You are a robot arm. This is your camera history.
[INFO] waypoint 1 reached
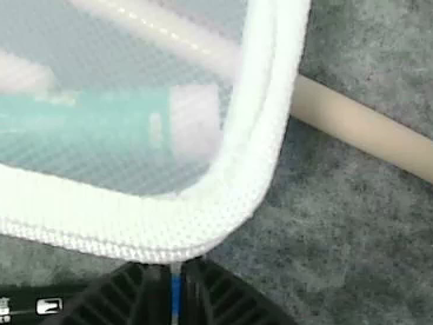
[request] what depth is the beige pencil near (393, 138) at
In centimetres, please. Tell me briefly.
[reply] Somewhere near 13.5 cm.
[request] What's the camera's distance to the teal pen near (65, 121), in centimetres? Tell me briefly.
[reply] 13.6 cm.
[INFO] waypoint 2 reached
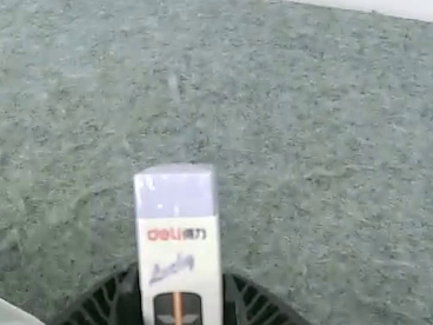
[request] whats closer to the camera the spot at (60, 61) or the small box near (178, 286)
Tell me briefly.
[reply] That would be the small box near (178, 286).
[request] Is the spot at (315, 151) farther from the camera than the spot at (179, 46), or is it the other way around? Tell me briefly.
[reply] Looks like the spot at (179, 46).
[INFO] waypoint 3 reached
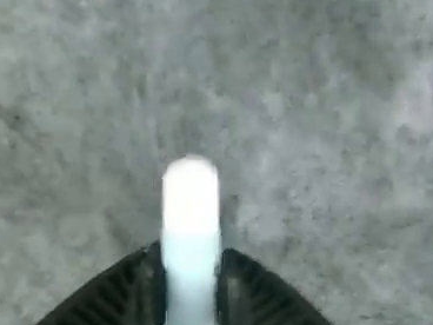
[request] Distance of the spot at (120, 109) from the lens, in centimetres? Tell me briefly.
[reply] 11.8 cm, roughly.
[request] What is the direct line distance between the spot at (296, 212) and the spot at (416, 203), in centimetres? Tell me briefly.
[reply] I get 3.0 cm.
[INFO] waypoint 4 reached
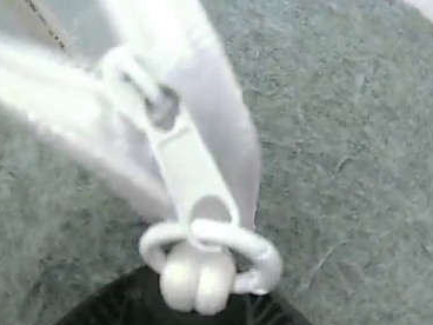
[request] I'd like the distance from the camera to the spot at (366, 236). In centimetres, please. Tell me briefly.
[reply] It's roughly 27.8 cm from the lens.
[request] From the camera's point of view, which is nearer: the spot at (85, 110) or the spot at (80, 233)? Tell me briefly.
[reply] The spot at (85, 110) is closer.
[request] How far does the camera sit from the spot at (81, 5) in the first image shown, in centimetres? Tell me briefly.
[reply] Approximately 15.0 cm.
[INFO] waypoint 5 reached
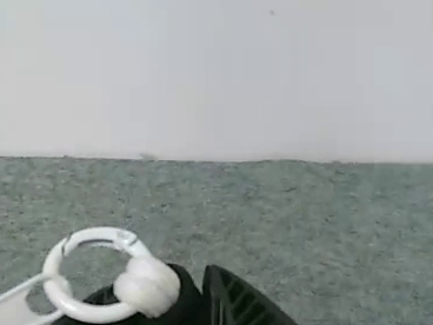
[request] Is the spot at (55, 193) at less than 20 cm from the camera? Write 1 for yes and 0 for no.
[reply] 0
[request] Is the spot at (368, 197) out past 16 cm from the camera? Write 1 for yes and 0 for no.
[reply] 1
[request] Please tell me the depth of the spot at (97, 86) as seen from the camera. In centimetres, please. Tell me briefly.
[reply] It's roughly 39.7 cm from the lens.
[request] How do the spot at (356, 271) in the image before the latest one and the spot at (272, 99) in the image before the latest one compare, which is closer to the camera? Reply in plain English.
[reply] The spot at (356, 271) in the image before the latest one, by the look of it.
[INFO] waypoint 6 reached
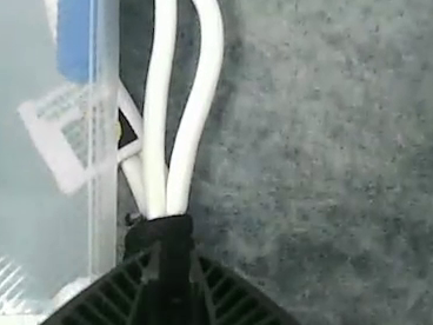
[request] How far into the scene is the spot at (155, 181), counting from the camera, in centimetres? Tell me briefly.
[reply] About 12.5 cm from the camera.
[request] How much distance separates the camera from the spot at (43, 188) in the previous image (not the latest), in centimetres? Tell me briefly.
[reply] Somewhere near 41.0 cm.
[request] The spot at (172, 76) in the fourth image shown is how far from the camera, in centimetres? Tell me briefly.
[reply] I'd say 10.8 cm.
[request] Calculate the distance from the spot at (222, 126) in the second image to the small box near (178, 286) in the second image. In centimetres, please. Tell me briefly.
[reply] Roughly 24.7 cm in a straight line.
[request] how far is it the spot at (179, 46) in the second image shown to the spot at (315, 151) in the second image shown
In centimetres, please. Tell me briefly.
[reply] Looks like 13.6 cm.
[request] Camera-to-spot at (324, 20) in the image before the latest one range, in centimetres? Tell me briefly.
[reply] 37.4 cm.
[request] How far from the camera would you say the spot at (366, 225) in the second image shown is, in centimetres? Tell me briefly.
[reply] Around 31.9 cm.
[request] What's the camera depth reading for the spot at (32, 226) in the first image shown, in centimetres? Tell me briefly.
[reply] Somewhere near 10.7 cm.
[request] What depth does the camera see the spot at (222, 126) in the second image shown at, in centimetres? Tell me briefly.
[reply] Roughly 36.0 cm from the viewpoint.
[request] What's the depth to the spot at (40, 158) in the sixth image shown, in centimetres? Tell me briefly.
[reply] Maybe 12.8 cm.
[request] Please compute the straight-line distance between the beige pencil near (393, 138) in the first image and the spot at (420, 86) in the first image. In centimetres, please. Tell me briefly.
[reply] My estimate is 2.3 cm.
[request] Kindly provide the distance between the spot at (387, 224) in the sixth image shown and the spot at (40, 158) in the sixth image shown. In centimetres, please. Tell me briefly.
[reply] They're about 9.0 cm apart.
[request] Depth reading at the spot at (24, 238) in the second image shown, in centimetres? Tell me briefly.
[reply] It's roughly 30.1 cm from the lens.
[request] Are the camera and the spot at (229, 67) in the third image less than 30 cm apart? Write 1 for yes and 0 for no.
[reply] 1
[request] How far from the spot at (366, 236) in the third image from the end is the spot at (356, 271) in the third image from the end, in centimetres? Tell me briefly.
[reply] approx 2.2 cm
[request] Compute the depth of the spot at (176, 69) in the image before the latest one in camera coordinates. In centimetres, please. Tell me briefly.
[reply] Its depth is about 39.1 cm.
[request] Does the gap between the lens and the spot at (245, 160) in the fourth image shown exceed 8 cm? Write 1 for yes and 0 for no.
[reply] 1
